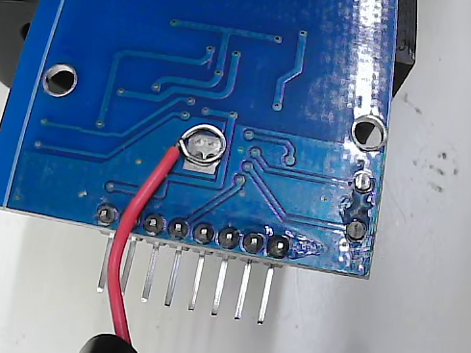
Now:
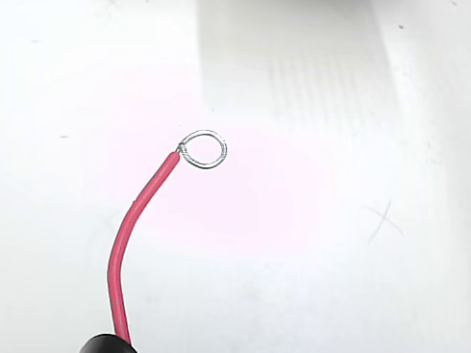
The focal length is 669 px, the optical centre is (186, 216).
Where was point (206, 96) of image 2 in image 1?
[11, 318]
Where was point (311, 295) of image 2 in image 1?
out of view
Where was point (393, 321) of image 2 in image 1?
out of view
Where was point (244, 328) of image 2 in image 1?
out of view
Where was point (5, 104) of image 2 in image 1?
out of view
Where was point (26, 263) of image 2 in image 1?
out of view
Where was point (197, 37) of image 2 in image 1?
[20, 221]
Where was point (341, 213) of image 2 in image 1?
out of view
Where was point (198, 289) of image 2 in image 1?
out of view
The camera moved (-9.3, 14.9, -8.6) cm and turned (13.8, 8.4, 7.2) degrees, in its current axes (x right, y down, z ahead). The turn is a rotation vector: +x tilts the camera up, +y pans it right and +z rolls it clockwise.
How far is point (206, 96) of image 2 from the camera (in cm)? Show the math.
In image 1: (11, 318)
Lens distortion: too large to triangulate
Depth ≈ 28.5 cm
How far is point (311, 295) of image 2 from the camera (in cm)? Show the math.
In image 1: out of view, so can't triangulate
Depth ≈ 24.7 cm
